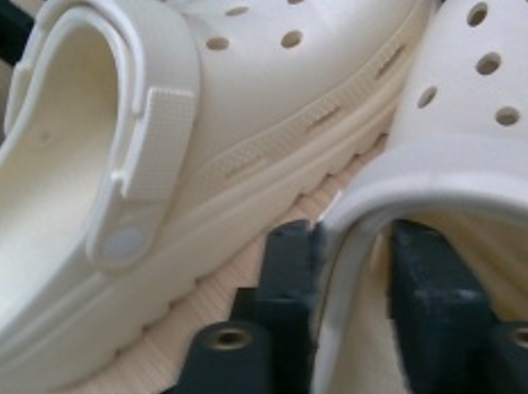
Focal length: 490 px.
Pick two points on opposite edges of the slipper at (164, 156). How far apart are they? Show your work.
Real size ≈ 11.7 cm
Edge pixels: (43, 9), (240, 248)
Size in pixels = √((240 - 43)² + (248 - 9)²) = 310 px
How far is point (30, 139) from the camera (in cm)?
20.7
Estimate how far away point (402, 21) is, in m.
0.190
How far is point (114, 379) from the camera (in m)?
0.214
